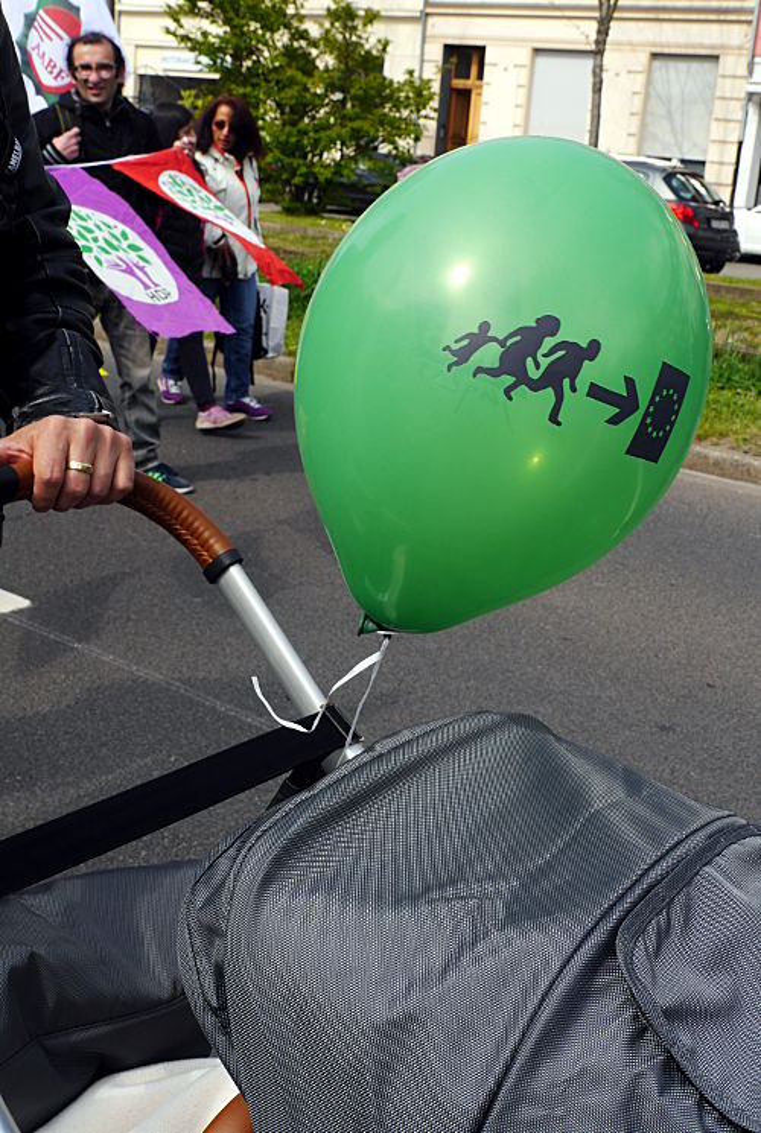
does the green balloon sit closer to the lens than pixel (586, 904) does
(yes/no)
No.
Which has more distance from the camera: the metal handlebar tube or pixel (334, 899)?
The metal handlebar tube.
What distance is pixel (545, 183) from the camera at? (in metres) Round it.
1.3 m.
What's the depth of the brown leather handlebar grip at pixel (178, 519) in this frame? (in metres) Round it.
1.3 m.
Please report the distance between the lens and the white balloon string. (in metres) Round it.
1.3 m.
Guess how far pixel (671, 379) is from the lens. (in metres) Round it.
1.3 m.
